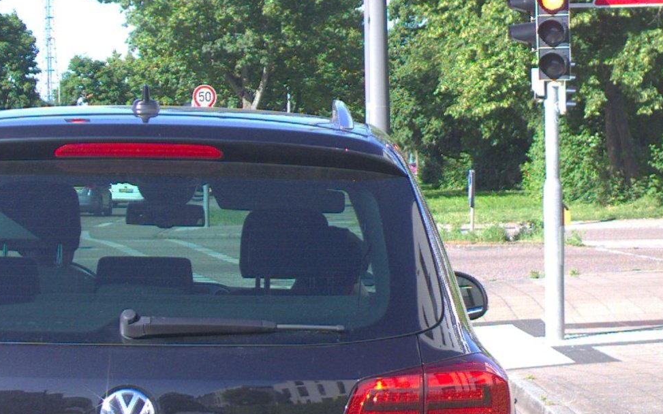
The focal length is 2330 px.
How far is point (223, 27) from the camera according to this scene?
222 ft

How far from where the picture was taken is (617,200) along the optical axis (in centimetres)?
5299

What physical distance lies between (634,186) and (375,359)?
47.6m

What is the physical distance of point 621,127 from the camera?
59.0 metres

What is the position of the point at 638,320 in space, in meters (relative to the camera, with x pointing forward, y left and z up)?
(21.71, -2.84, -1.05)

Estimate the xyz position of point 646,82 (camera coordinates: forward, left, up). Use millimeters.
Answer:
(49165, -6618, 2612)

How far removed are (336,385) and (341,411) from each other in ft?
0.33

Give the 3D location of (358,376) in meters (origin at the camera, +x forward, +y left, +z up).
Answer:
(4.74, -0.05, -0.34)

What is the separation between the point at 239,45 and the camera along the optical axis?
67.6 m

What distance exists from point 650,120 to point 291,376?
1938 inches

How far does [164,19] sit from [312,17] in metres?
4.26

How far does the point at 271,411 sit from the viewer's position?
15.3 ft

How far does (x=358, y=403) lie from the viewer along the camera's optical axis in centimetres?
472

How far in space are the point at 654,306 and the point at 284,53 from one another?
45.6 metres

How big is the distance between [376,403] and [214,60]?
68.1 m

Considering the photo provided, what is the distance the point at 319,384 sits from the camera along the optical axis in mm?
4782

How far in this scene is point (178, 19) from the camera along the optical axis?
2662 inches

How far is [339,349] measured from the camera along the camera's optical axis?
190 inches
